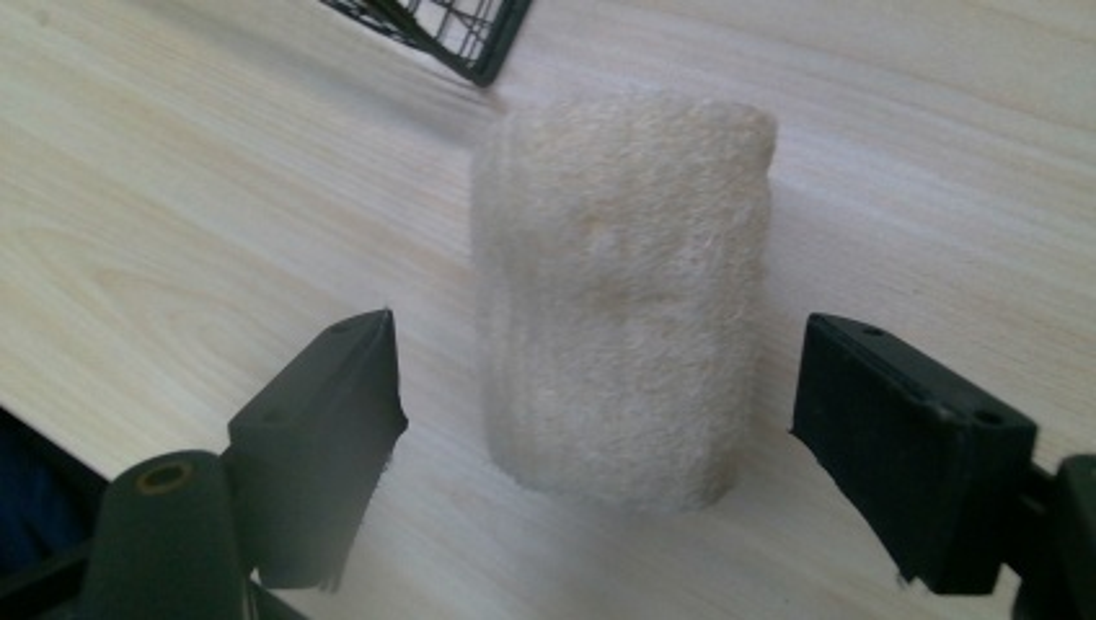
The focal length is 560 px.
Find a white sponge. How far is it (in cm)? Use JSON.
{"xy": [621, 184], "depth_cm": 9.8}
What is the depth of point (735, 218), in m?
0.101
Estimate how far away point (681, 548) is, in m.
0.165
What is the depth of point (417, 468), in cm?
18.4
